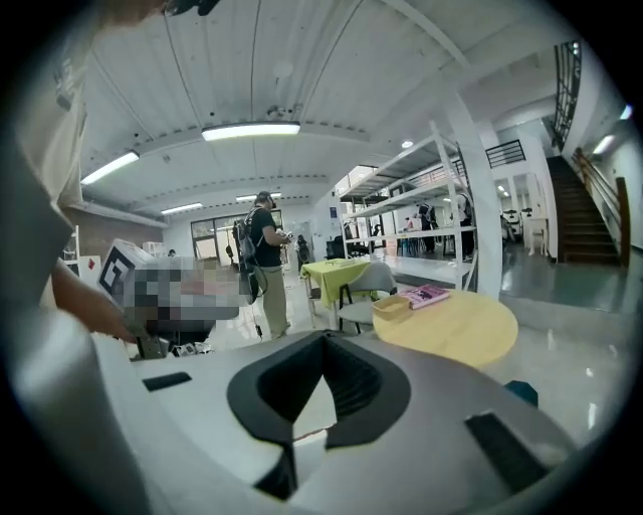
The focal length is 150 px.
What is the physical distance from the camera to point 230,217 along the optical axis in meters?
4.378

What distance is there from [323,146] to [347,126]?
24.47 inches

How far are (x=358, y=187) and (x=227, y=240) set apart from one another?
169.87 inches

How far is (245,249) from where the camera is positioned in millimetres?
1345

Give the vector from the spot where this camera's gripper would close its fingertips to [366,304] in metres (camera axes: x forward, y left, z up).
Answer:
(1.235, -0.414, -0.424)

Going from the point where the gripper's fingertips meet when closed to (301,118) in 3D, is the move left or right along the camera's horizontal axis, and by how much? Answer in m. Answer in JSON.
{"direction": "left", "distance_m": 0.290}

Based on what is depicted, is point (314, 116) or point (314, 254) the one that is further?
point (314, 254)

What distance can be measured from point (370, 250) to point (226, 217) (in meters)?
4.426

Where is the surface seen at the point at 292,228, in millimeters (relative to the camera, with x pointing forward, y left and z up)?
(5163, 1035, 850)

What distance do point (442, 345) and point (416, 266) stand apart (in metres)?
1.517

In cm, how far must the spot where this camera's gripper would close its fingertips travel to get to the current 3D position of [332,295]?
137.7

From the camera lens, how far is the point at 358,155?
8.868 ft

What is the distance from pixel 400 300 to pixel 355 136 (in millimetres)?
2651

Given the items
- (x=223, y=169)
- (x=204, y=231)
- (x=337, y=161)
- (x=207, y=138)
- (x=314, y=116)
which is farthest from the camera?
(x=204, y=231)

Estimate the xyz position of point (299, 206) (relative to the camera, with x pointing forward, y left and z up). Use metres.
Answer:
(5.174, 0.802, 1.644)

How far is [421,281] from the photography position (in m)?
2.127

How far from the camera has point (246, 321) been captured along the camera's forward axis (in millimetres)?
2222

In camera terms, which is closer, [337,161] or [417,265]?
[417,265]

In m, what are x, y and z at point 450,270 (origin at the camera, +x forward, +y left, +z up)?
(1.267, -1.306, -0.172)

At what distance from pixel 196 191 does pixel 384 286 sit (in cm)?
429.0

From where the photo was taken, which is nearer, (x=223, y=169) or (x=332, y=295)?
(x=332, y=295)

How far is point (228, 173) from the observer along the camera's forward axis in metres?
2.737

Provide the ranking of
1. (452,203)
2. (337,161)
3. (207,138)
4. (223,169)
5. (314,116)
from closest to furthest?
(452,203)
(207,138)
(314,116)
(223,169)
(337,161)

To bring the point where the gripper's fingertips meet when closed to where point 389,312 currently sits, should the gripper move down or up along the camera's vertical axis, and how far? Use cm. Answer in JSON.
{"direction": "down", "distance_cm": 18.2}

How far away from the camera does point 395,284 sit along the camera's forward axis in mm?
1178

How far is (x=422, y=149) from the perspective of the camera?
3.812ft

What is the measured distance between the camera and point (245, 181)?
3238mm
